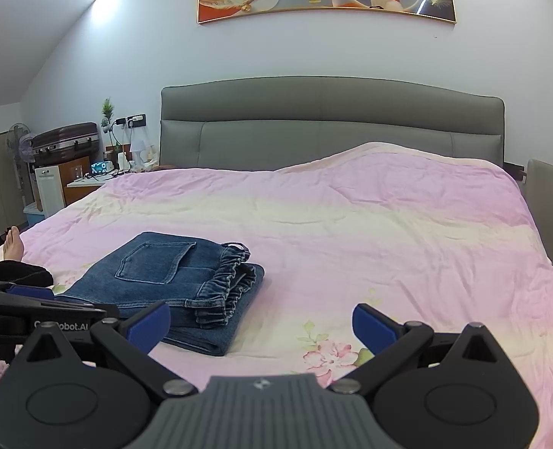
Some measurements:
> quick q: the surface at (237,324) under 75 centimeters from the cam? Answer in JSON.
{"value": true}
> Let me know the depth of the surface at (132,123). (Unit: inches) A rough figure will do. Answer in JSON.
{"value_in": 66}
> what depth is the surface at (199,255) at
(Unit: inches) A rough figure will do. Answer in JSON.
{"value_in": 19}
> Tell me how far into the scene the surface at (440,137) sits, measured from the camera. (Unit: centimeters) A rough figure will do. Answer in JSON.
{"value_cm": 112}
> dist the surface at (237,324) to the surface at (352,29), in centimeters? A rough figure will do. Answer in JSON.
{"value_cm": 148}
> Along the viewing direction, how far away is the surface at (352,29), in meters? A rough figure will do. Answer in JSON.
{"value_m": 1.18}
